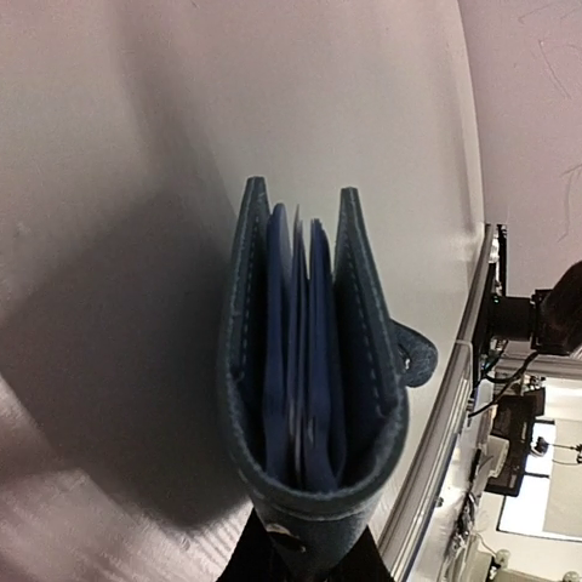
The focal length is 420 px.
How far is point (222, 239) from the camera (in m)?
0.110
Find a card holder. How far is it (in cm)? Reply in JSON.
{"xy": [318, 369], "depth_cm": 6.0}
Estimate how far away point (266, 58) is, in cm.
11.9
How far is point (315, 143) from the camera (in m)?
0.149
